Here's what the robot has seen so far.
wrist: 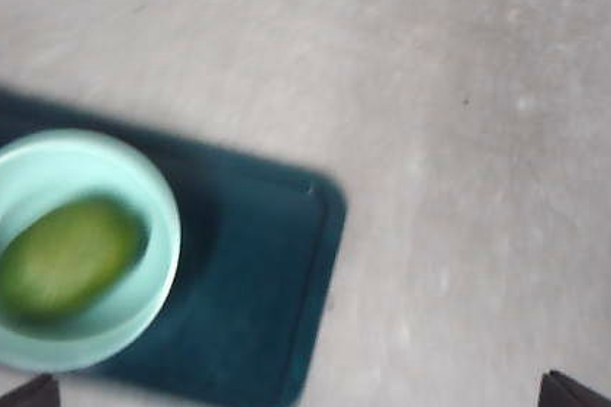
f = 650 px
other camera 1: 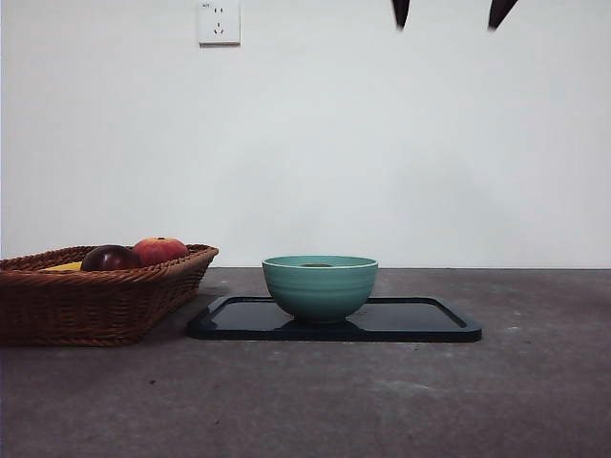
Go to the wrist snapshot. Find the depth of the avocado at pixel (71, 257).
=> 34.5 cm.
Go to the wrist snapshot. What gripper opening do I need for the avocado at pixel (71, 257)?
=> 5.0 cm.
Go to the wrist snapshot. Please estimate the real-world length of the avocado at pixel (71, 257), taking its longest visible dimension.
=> 8.2 cm.
